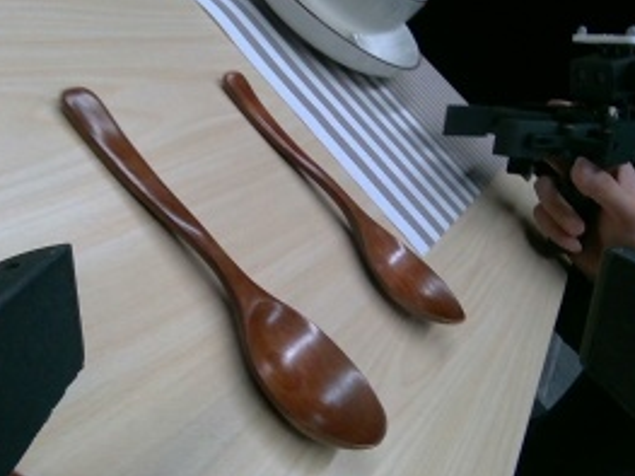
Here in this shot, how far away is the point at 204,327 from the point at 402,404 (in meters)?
0.096

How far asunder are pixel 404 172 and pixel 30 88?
0.243m

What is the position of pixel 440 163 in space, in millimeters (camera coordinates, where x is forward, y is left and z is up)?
(423, -97, 60)

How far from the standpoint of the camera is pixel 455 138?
476mm

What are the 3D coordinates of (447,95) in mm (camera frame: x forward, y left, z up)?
(541, -132, 146)

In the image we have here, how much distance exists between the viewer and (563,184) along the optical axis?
0.422 metres

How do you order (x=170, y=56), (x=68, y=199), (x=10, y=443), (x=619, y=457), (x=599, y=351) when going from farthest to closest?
(x=619, y=457)
(x=170, y=56)
(x=68, y=199)
(x=599, y=351)
(x=10, y=443)

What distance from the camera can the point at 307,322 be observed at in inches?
8.11

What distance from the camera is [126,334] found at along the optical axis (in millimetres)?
169

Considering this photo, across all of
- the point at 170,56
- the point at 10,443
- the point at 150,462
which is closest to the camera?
the point at 10,443

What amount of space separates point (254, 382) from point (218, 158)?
11.4 centimetres

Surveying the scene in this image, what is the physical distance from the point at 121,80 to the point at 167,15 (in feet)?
0.270

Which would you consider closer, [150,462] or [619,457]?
[150,462]

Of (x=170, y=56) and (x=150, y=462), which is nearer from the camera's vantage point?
(x=150, y=462)

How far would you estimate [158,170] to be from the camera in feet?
0.730

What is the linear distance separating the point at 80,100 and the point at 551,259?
381 millimetres

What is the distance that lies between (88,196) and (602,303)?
0.169 m

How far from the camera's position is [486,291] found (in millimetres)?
341

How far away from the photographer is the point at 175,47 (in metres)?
0.287

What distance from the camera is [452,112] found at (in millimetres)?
402

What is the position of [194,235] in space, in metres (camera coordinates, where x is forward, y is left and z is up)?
(0.202, 0.048, 0.001)

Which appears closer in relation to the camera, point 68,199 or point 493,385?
point 68,199

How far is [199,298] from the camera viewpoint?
196mm
